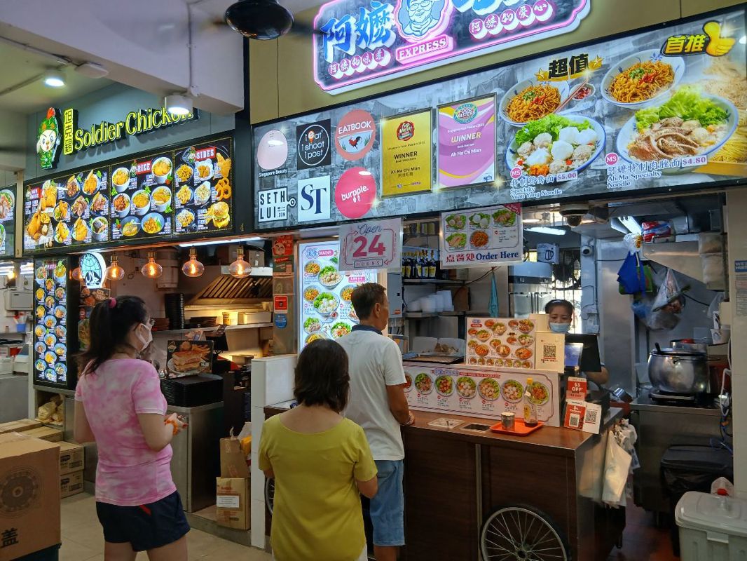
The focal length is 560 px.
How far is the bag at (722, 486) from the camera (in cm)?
260.0
